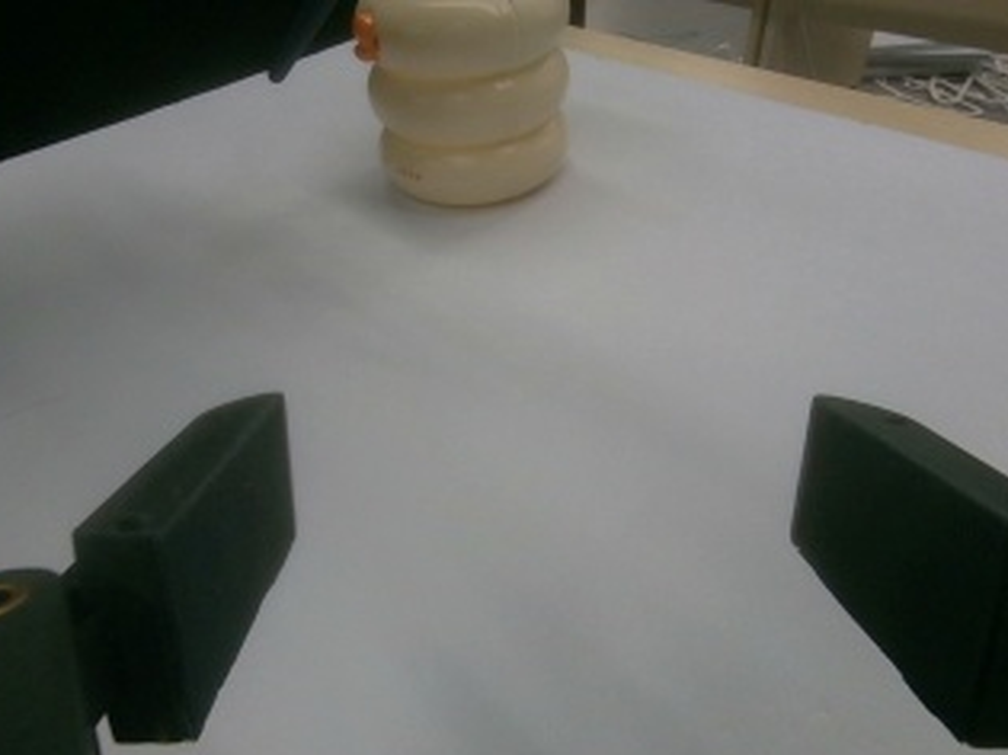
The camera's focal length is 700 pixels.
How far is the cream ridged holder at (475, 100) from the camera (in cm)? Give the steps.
Physical size: about 9.3 cm
Edge pixels: (372, 103), (561, 103)
Apparent size = 561 - 372 = 189 px
Distance = focal length * physical size / apparent size = 700 * 9.3 / 189 = 34.4 cm
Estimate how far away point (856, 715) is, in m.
0.168
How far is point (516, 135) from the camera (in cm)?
33.9
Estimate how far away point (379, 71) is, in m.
0.334
